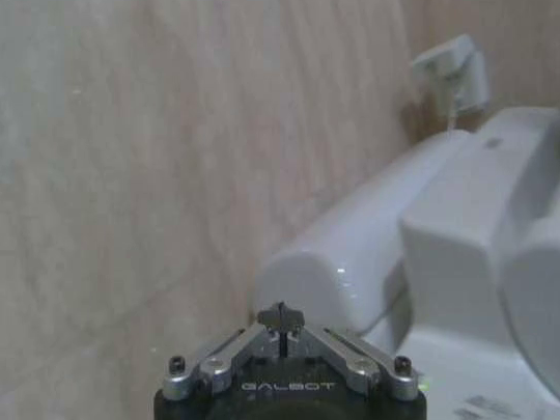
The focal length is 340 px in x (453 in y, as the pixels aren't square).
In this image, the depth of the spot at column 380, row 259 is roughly three hundred twenty-seven millimetres.
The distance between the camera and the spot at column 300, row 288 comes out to three hundred thirty millimetres.
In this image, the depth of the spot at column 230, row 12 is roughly four hundred twenty-three millimetres.
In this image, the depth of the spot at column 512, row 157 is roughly three hundred twenty millimetres.
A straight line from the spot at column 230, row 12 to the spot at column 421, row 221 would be three hundred two millimetres long.
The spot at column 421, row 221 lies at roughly two hundred sixty-seven millimetres from the camera.
